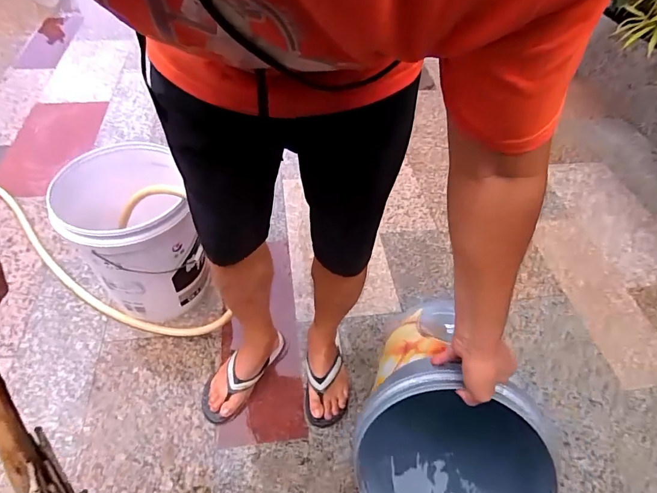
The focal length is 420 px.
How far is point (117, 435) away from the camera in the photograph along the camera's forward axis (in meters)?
0.95

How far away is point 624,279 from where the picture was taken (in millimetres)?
1292

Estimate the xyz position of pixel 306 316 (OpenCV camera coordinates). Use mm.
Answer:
(-62, 198, 1197)

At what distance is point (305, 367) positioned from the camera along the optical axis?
1.05 m

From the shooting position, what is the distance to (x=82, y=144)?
1.74 metres

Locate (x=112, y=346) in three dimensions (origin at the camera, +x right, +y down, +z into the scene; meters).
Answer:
(-0.550, 0.254, 1.080)

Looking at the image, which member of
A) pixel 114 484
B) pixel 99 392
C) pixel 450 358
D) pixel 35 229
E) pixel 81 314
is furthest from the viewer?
pixel 35 229

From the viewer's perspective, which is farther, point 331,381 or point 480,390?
point 331,381

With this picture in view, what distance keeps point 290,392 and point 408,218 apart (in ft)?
2.31

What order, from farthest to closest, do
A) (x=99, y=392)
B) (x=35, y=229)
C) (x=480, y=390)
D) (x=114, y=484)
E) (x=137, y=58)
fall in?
(x=137, y=58), (x=35, y=229), (x=99, y=392), (x=114, y=484), (x=480, y=390)

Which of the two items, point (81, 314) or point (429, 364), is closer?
point (429, 364)

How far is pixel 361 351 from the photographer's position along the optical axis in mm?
1107

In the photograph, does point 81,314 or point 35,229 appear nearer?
point 81,314

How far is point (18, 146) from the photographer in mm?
1577

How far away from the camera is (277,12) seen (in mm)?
280

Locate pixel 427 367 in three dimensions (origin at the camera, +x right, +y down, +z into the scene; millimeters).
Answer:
(155, 187, 658)

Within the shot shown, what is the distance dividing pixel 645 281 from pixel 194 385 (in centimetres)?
133.5

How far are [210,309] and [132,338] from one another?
0.20 meters

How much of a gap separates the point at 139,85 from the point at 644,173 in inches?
83.09

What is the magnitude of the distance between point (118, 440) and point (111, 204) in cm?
54.1

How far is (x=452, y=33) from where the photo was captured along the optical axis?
0.872ft

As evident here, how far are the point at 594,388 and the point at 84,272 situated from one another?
1407 millimetres

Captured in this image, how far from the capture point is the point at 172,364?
1.06m
